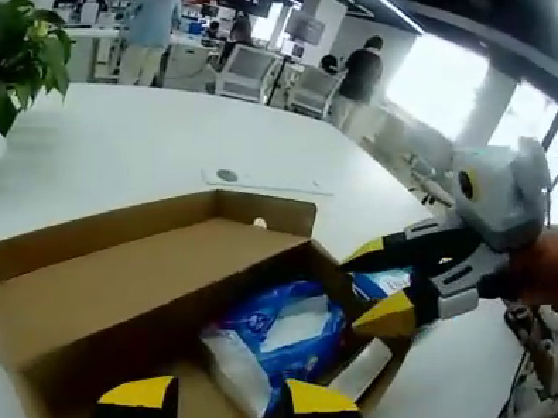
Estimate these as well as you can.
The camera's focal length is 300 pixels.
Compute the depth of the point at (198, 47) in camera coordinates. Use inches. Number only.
98.9
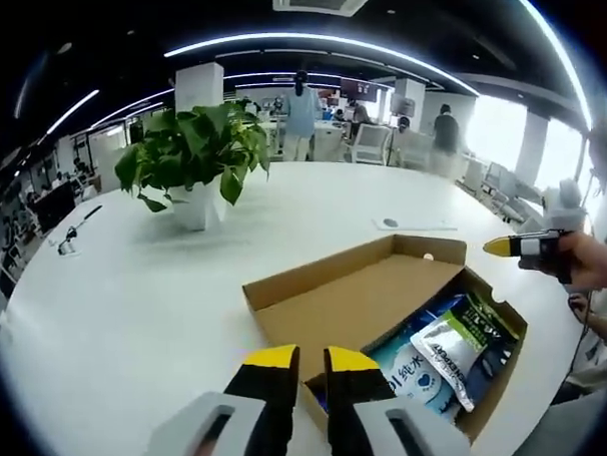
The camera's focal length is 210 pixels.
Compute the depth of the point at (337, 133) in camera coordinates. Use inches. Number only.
107.1
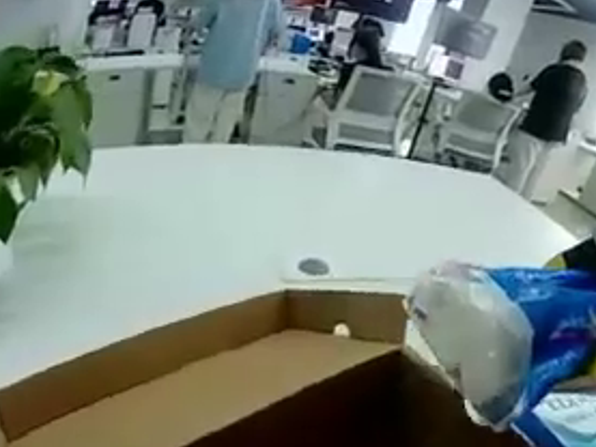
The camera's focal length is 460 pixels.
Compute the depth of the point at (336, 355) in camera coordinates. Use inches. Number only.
12.6
